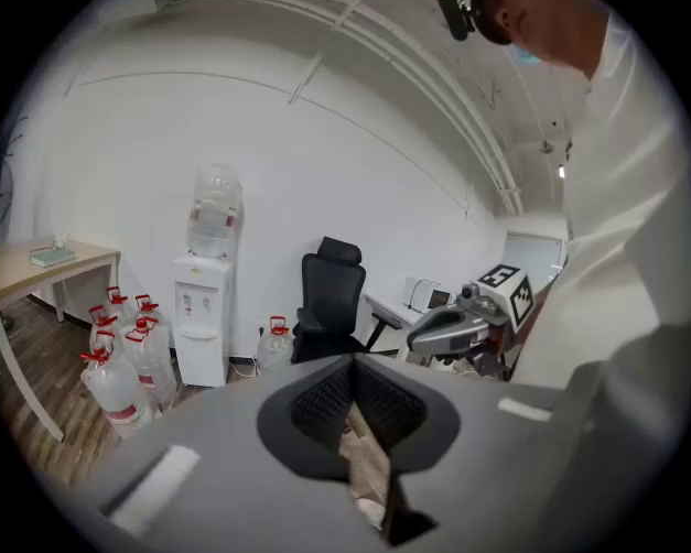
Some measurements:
| the point at 428,264 depth (from camera) | 171.4 cm |
| the point at 319,283 depth (from camera) | 116.7 cm |
| upturned bottle position in the image | 215,210 |
| the black office chair observed depth | 120.9 cm |
